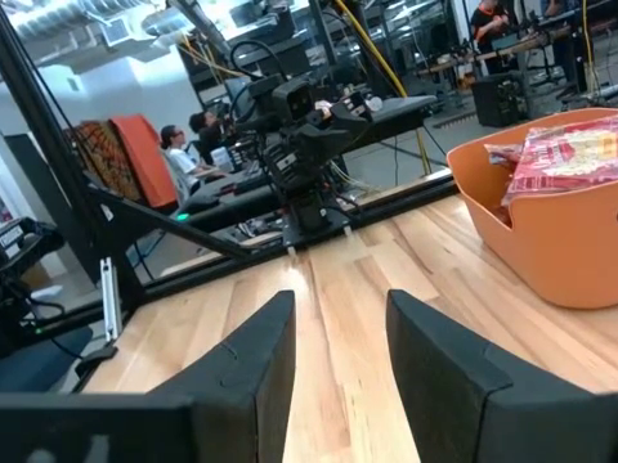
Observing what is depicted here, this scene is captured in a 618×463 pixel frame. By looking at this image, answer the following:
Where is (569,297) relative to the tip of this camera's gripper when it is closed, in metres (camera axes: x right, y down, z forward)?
(0.213, 0.037, 0.245)

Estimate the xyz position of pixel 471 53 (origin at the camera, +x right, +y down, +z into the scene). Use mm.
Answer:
(1777, -1946, 4549)

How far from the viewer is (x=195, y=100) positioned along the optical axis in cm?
527.4

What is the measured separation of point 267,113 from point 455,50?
4.820 m

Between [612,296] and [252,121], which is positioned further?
[252,121]

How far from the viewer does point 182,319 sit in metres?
0.638

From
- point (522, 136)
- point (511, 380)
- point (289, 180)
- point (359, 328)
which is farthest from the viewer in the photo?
point (289, 180)

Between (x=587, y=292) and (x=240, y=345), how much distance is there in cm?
36.5

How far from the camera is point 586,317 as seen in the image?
13.74 inches

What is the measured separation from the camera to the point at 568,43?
4.109m

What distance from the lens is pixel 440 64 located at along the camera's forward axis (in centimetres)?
477.4

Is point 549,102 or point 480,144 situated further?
point 549,102

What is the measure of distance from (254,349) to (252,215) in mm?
1024

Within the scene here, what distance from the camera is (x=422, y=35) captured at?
4687 mm

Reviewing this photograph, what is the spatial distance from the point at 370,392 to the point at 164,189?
5.242 metres

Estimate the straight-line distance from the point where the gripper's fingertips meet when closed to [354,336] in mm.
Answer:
345

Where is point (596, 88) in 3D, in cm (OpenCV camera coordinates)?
(282.5, -140.9, 408.2)

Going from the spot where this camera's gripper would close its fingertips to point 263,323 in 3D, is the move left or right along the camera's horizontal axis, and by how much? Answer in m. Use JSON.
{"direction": "left", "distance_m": 0.019}

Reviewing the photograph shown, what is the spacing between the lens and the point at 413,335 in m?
0.085

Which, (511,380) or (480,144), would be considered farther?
(480,144)

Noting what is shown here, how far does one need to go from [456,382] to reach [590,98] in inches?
197.41

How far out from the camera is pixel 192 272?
791mm

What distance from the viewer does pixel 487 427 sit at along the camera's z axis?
0.059m

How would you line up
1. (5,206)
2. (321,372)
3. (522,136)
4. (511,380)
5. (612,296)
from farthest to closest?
(5,206) > (522,136) > (321,372) > (612,296) > (511,380)

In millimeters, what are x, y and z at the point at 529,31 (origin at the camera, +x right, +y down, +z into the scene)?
(2202, -1996, 4150)

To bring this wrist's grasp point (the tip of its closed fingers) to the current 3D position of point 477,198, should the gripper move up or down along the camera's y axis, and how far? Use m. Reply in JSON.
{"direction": "up", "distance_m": 0.063}

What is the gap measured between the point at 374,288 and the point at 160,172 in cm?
506.3
